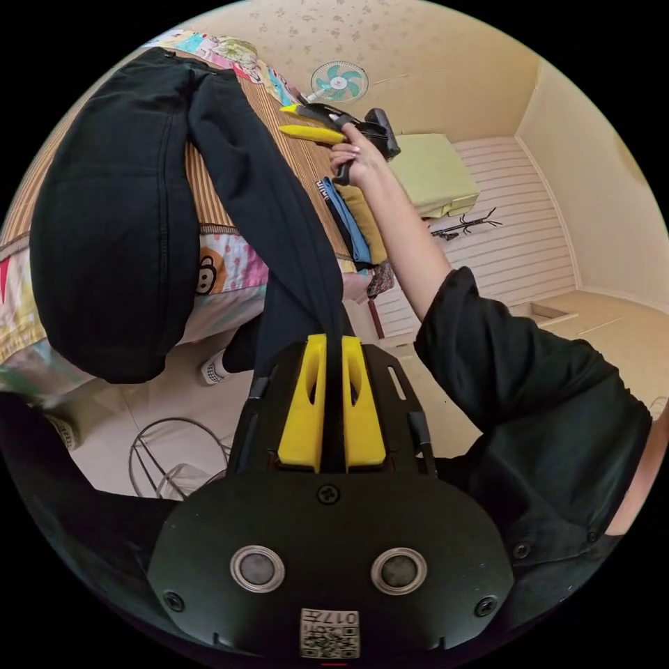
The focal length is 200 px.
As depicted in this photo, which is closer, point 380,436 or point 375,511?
point 375,511

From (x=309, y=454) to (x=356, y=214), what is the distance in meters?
0.660

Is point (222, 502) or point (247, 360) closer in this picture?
point (222, 502)

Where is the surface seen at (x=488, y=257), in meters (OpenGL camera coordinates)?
(1.715, 0.952, -1.720)

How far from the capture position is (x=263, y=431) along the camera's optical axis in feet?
0.221

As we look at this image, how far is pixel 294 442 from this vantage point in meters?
0.065

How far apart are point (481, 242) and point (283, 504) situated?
260.4cm

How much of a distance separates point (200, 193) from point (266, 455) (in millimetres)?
268

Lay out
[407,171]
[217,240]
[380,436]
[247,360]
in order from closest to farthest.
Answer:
[380,436], [217,240], [247,360], [407,171]

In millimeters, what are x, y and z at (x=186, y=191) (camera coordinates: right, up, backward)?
(-148, 147, -124)

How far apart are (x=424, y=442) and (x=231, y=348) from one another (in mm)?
645

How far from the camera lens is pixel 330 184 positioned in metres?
0.530

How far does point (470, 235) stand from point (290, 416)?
2.551 m

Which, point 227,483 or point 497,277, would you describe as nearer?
point 227,483

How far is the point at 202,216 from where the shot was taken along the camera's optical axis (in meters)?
0.163

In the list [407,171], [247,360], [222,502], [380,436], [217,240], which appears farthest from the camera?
[407,171]

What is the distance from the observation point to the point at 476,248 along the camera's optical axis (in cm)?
175.0

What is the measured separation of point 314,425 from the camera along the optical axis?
0.072 meters

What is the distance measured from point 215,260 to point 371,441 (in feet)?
0.776

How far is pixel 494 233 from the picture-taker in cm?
159.9

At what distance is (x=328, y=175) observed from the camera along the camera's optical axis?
0.625 m

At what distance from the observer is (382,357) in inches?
4.13

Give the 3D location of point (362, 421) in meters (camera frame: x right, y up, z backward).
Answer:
(0.010, -0.031, -0.074)
